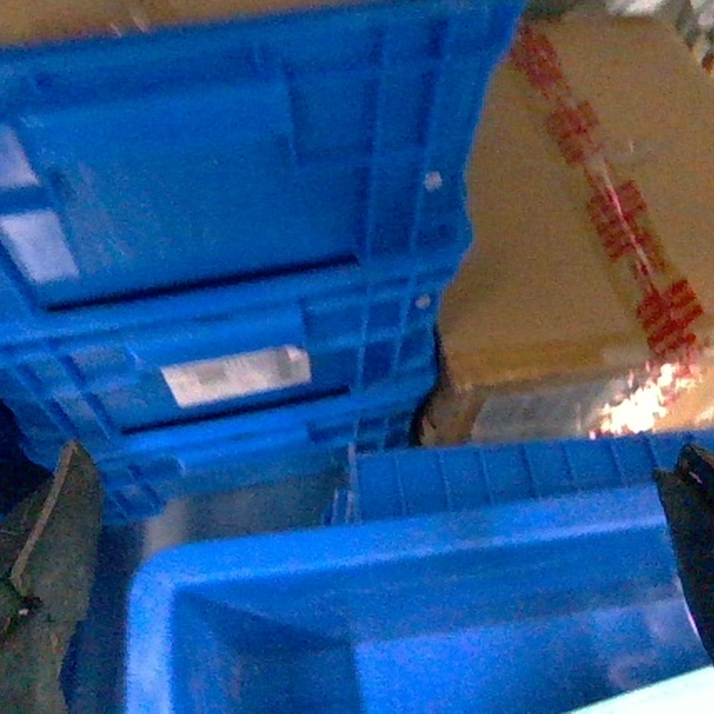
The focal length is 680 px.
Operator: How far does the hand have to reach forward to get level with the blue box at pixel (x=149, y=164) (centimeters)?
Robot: 22.3 centimeters
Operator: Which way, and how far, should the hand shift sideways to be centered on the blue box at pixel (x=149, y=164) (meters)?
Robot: 0.086 meters to the left
